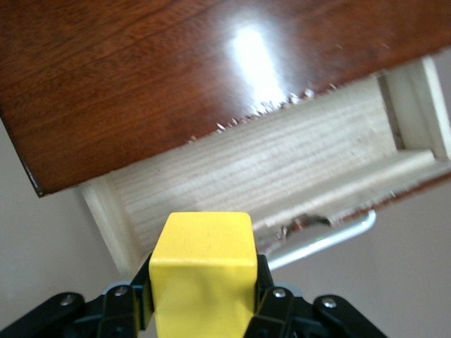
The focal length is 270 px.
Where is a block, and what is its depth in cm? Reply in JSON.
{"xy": [203, 270], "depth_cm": 12.0}
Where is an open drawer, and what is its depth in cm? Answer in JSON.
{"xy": [268, 165], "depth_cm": 28.2}
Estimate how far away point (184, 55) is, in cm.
18.4
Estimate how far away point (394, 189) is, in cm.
23.2
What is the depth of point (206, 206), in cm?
28.0
